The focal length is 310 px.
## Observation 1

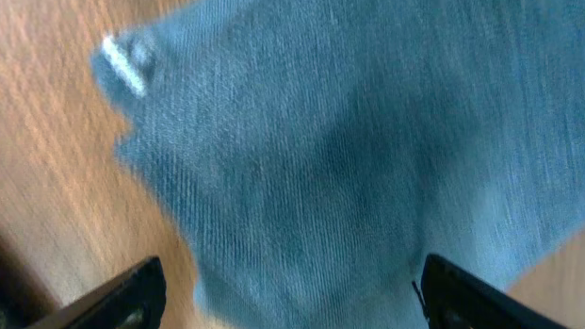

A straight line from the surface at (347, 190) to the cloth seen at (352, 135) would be 2.9 centimetres long.
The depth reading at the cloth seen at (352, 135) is 14.6 centimetres.
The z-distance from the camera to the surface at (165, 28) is 11.2 centimetres.
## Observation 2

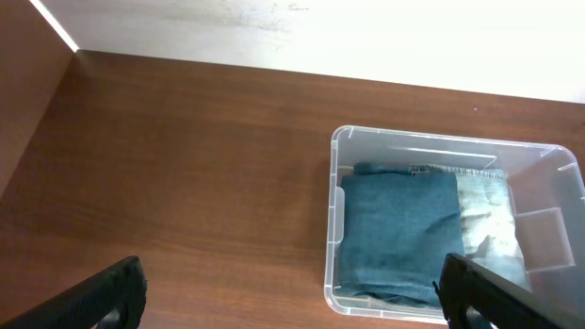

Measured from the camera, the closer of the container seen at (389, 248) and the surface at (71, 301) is the surface at (71, 301).
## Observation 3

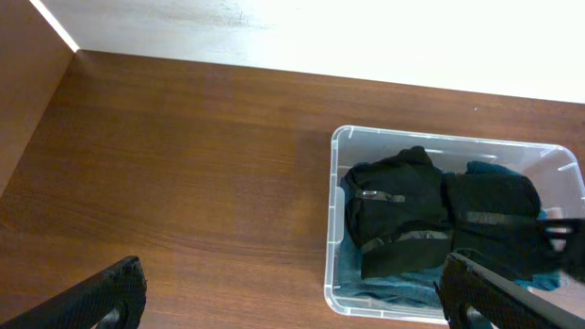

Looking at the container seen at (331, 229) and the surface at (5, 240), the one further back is the surface at (5, 240).
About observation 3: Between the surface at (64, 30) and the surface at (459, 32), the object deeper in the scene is the surface at (64, 30).
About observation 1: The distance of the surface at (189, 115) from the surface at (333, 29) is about 6.9 centimetres.
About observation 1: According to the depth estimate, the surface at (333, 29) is 12.8 centimetres from the camera.
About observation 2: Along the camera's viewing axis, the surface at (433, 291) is 42.7 centimetres out.
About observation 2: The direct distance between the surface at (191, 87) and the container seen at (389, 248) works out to 52.8 centimetres.
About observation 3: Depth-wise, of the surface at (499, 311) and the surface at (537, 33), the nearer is the surface at (499, 311).
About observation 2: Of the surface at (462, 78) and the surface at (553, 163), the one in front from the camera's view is the surface at (553, 163).
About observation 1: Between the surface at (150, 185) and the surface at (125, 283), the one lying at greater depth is the surface at (150, 185).
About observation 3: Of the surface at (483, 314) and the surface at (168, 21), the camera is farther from the surface at (168, 21).
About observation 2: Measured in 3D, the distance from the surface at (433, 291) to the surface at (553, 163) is 30.9 centimetres.
